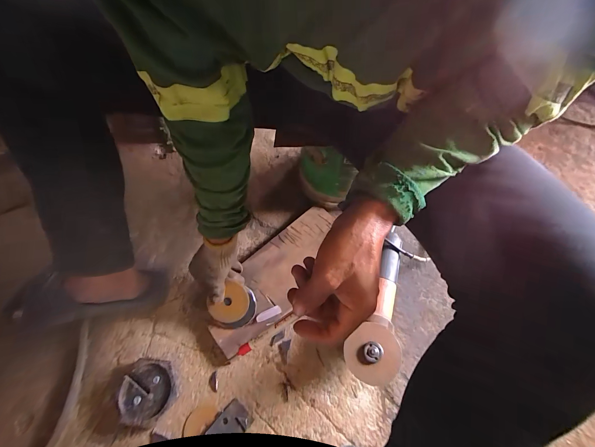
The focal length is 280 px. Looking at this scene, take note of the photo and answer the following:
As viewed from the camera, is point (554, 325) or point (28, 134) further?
point (554, 325)

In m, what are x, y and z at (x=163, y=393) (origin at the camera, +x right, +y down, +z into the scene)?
(-0.226, 0.285, 0.468)

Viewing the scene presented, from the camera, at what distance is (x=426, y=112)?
248 millimetres

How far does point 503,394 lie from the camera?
1.560ft

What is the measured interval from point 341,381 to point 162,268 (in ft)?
1.390

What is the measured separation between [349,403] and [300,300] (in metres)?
0.327

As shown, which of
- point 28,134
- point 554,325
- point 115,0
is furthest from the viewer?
point 554,325

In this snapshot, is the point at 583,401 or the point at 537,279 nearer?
the point at 583,401

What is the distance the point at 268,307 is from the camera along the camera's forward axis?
21.04 inches

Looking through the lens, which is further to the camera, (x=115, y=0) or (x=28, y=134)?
(x=28, y=134)

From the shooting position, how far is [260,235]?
2.072ft

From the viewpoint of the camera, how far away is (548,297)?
44.5 cm

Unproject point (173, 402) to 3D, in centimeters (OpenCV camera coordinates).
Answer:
(-20.7, 29.6, 46.1)

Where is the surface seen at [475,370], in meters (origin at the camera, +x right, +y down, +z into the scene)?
(0.334, 0.277, 0.525)

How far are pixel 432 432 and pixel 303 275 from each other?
50.8 centimetres

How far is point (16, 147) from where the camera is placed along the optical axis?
31.4 cm

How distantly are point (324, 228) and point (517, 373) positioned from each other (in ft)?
1.385

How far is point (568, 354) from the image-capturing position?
411 mm

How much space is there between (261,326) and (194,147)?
34.3cm

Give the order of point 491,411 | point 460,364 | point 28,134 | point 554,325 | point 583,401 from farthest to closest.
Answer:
point 460,364 > point 491,411 > point 554,325 > point 583,401 > point 28,134

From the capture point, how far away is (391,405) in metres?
0.473

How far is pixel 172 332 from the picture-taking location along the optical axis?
53.1cm

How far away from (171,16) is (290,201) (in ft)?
1.577
